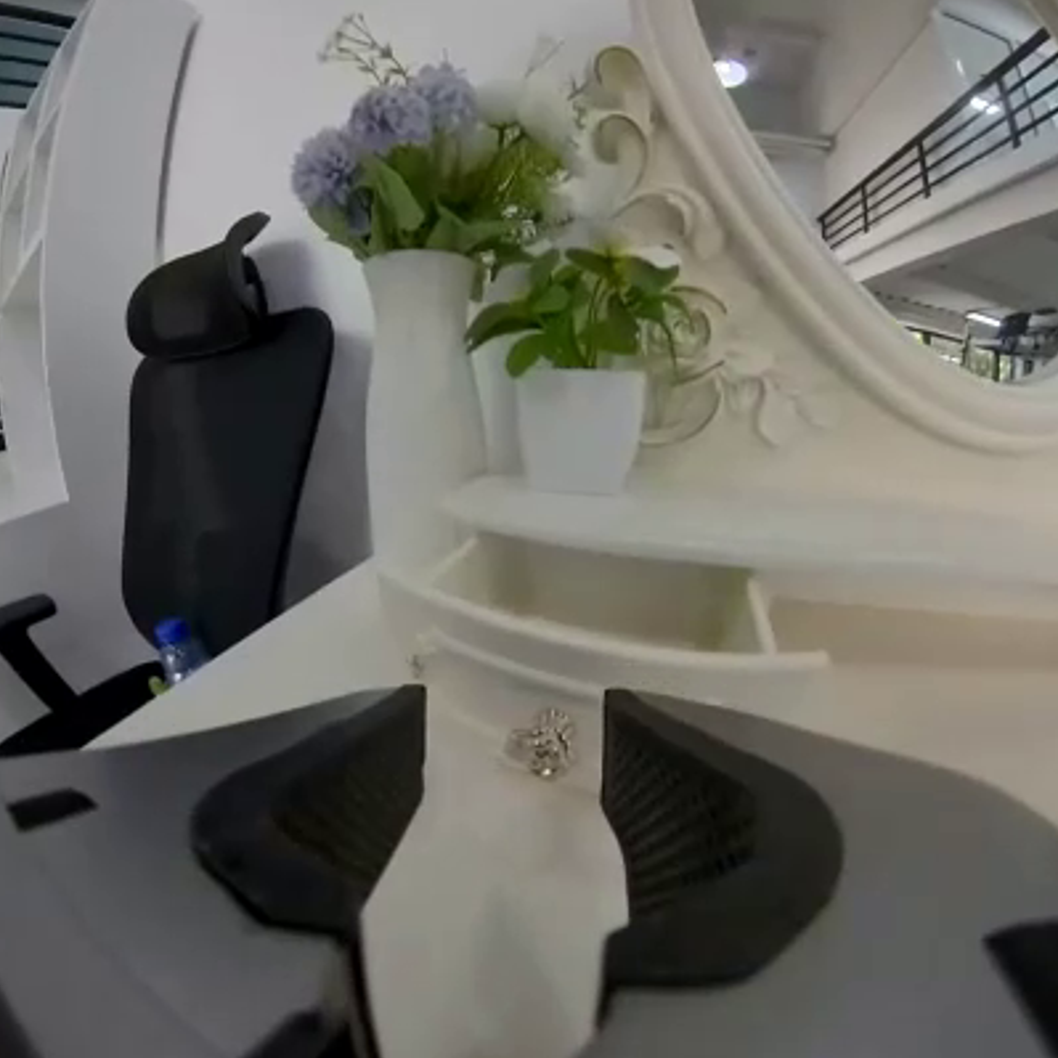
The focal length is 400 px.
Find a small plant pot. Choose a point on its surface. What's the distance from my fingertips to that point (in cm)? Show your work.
Where the fingertips would meet: pixel (486, 689), depth ≈ 10.7 cm
Small plant pot: pixel (582, 425), depth ≈ 20.1 cm
Forward = object depth - fingertip depth = 20.1 - 10.7 = 9.4 cm
Right of the fingertips ≈ 4.3 cm
Down from the fingertips ≈ -9.1 cm
Straight-line distance = √(forward² + right² + down²) = √(9.4² + 4.3² + (-9.1)²) = 13.8 cm
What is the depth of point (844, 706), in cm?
17.9
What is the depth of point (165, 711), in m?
0.162
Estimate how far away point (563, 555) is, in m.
0.208
